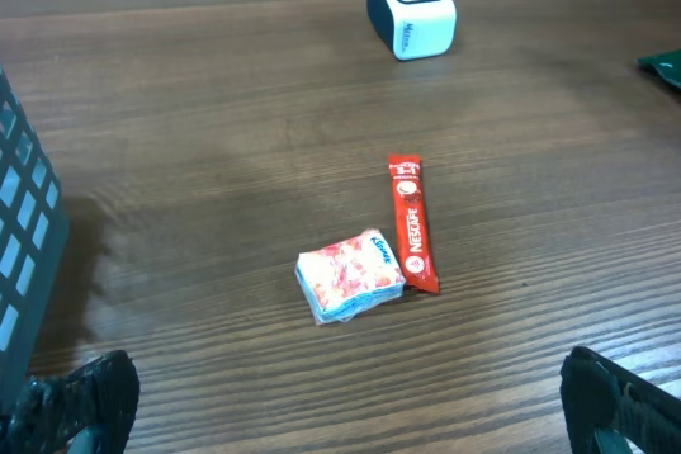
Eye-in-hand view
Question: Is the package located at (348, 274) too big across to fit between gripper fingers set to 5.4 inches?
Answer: No.

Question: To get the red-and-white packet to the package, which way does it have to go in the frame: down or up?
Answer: Down.

